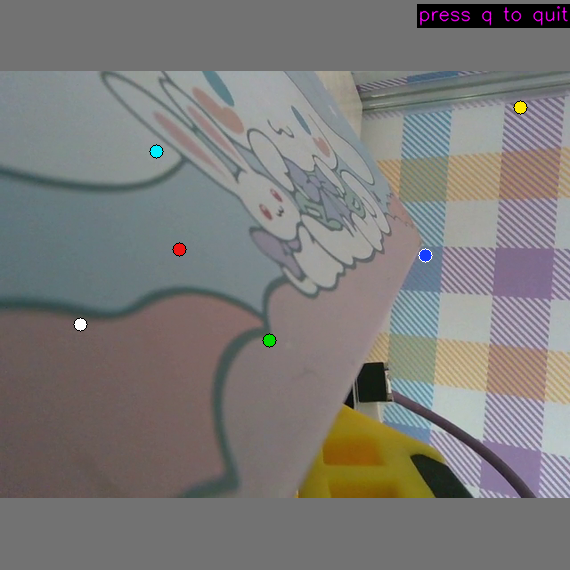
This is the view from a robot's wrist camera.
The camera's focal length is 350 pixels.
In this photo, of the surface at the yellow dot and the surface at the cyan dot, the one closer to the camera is the surface at the cyan dot.
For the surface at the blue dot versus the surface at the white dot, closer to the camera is the surface at the white dot.
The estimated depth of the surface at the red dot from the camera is 2.0 in.
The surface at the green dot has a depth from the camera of 2.2 in.
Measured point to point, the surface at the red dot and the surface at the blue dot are 27.4 in apart.
